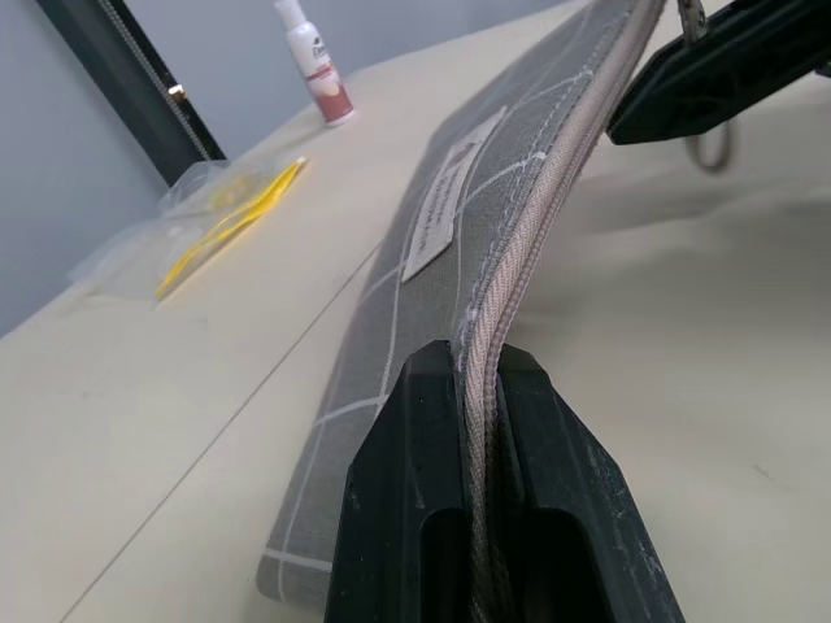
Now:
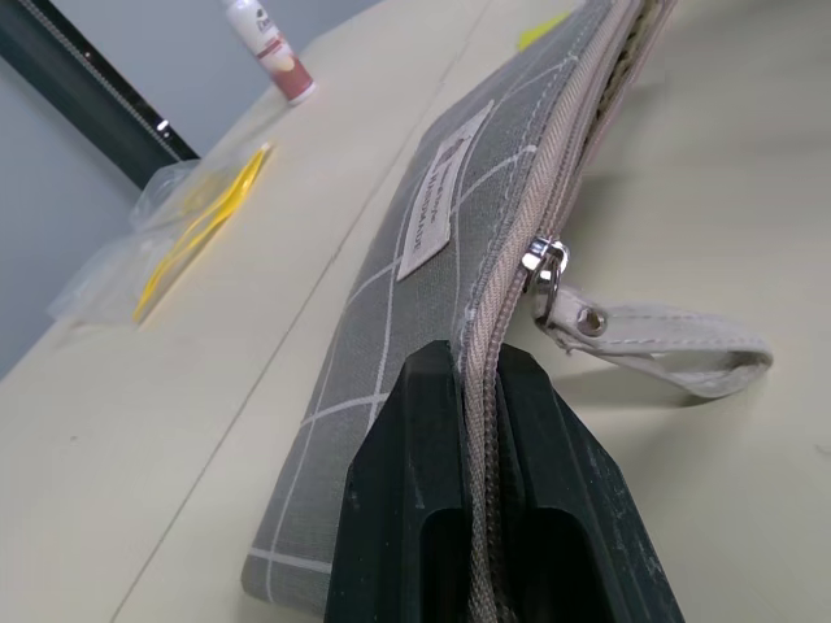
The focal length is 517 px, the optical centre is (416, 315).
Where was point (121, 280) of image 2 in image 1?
[143, 260]
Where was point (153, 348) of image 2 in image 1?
[168, 325]
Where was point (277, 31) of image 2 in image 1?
[328, 59]
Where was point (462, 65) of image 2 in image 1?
hidden
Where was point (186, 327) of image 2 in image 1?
[203, 310]
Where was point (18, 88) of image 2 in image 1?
[75, 69]
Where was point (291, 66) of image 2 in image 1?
[336, 92]
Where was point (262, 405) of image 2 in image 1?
[271, 387]
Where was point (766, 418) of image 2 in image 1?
[719, 441]
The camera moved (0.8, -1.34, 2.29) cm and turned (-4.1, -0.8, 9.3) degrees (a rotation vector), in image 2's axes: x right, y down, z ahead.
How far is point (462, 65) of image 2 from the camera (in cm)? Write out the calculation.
Same point in image 1: hidden, so can't triangulate
Depth by eye ~ 39.8 cm
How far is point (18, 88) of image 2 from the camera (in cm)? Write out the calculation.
Same point in image 1: (75, 69)
Lens distortion: small
Corrected for the turn = (75, 69) rotated by (4.1, 0.8, -9.3) degrees = (35, 85)
Shift in x = 35 - 18 = 17 px
Pixels from centre = 35 - 416 = -381 px
Depth = (focal length * move right - pixels from centre * move ahead) / shift = (517 * 0.8 - (-381) * 2.29) / 17 = (413.6 - (-872.49)) / 17 = 1286.09 / 17 = 75.7 cm
